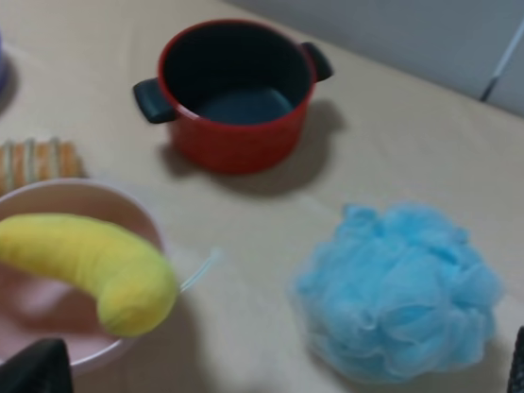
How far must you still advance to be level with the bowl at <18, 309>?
About 29 centimeters along the axis.
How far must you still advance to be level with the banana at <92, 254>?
About 25 centimeters along the axis.
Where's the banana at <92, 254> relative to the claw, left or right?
Confirmed: left.
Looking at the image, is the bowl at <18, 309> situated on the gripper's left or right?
Hmm, left.
